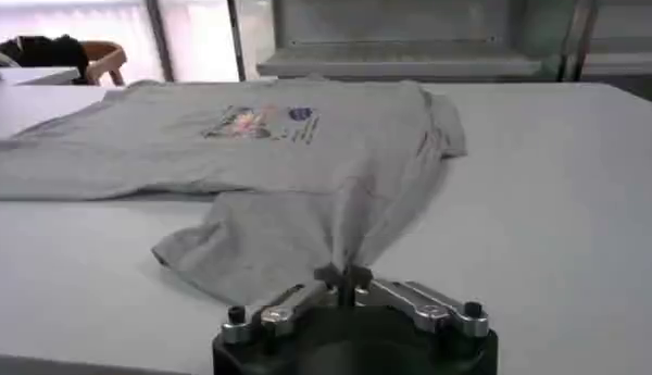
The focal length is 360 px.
[request] For this image, determine the depth of pixel (534, 296). Tell me briefly.
[reply] Roughly 20.7 cm from the viewpoint.
[request] Estimate the camera's range to pixel (352, 14). Answer in a sentence.
[reply] The depth is 145.3 cm.
[request] Need depth of pixel (403, 71) from the camera. Tell me briefly.
[reply] Roughly 115.3 cm from the viewpoint.
[request] what is distance of pixel (152, 246) to the camera
Tell me briefly.
[reply] Depth: 26.9 cm.
[request] Looking at this photo, what's the depth of pixel (203, 12)? Tell me briefly.
[reply] Looks like 176.4 cm.
[request] What's farther from the viewpoint: pixel (48, 141) or pixel (189, 37)? Answer in a sentence.
[reply] Pixel (189, 37) is further.
